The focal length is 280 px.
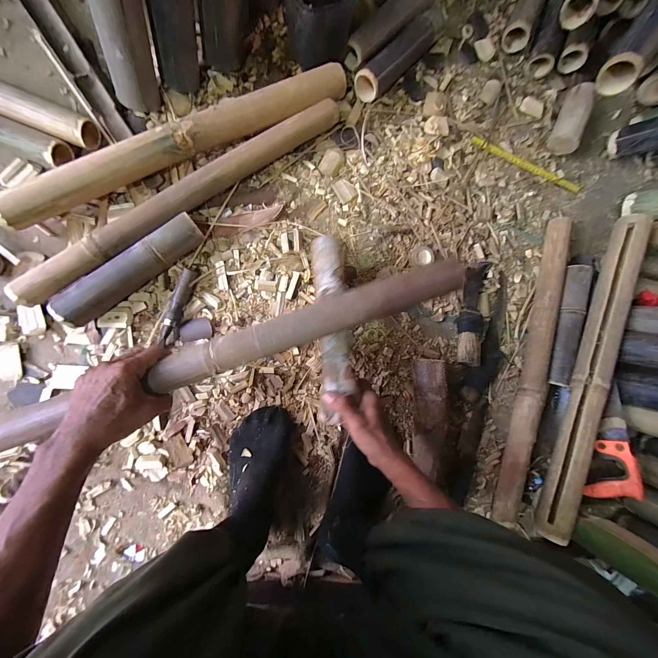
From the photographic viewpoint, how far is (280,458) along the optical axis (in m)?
0.507

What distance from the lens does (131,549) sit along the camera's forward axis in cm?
47.9

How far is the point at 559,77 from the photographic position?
2.187 feet

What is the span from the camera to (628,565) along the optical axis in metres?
0.444

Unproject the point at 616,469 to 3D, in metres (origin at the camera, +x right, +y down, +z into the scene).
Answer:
(0.539, 0.263, 0.517)

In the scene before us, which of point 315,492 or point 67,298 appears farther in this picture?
point 315,492

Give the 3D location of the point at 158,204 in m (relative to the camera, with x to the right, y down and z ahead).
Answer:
(-0.292, -0.214, 0.473)

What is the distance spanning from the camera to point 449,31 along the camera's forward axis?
2.071 ft

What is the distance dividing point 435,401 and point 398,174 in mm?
473

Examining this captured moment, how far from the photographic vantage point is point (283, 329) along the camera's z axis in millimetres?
365

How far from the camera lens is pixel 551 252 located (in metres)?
0.602

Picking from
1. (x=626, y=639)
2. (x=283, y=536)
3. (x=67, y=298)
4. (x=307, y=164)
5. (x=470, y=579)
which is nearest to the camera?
(x=626, y=639)

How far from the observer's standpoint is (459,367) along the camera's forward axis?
581mm

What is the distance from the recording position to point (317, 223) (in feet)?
1.890

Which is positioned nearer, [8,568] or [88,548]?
[8,568]

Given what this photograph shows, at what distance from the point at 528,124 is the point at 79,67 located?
0.933 m

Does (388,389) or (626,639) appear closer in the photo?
(626,639)

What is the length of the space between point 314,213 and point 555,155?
59.4cm

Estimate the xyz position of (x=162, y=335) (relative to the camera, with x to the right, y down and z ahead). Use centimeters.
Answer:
(-31.0, 1.1, 51.4)

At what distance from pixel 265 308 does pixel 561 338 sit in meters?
0.622

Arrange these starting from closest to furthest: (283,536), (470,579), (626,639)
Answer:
(626,639)
(470,579)
(283,536)

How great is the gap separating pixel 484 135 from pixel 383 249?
0.365m

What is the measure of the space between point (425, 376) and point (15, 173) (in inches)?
32.84
